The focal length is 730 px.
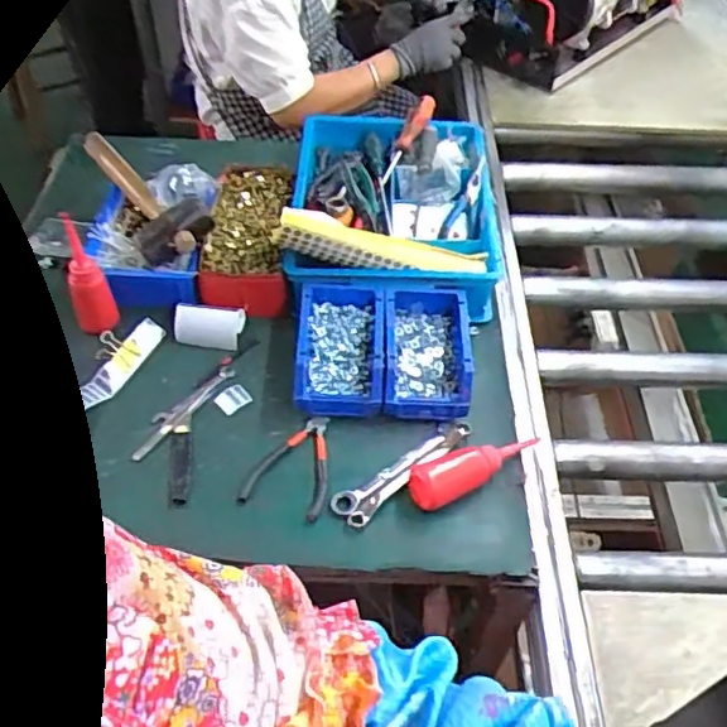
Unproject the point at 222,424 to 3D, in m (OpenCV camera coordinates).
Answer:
(-0.162, 0.070, 0.835)

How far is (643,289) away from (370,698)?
0.874m

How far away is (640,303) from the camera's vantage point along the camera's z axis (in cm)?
106.9

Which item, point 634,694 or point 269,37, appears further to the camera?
point 269,37

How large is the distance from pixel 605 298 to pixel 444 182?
0.291m

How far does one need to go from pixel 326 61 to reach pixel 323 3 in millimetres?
123

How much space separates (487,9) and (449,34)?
10.3 cm

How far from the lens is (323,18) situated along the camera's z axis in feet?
4.435

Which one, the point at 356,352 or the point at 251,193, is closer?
the point at 356,352

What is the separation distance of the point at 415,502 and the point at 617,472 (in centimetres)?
27.5

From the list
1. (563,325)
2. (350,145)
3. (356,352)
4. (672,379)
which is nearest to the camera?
(356,352)

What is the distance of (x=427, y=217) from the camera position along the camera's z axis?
99.5 cm

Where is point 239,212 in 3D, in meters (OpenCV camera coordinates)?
(-0.170, -0.207, 0.997)

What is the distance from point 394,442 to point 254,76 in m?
0.748

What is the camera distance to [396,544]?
2.459ft

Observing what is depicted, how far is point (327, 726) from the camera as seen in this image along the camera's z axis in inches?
12.98

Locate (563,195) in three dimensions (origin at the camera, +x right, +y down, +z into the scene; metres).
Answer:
(0.356, -0.300, 1.293)

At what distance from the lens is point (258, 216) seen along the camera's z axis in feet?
3.292

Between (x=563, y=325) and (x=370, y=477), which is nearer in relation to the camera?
(x=370, y=477)

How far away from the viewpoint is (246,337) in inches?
36.77

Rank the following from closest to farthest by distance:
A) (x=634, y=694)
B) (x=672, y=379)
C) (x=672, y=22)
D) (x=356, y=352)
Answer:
1. (x=634, y=694)
2. (x=356, y=352)
3. (x=672, y=379)
4. (x=672, y=22)

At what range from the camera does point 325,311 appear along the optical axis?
892 millimetres

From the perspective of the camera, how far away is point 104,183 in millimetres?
1092
